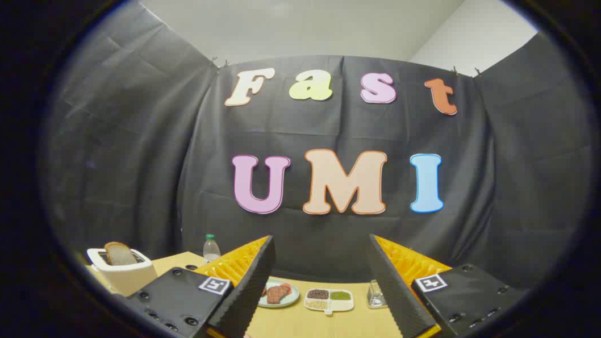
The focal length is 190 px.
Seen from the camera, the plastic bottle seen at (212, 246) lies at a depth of 0.559 m.
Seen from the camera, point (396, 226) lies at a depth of 0.677 m.
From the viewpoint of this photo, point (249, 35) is 1.534 m away.
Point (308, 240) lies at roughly 0.745 m from the camera.
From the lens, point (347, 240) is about 0.711 m away.
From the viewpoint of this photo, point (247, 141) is 0.913 m away.
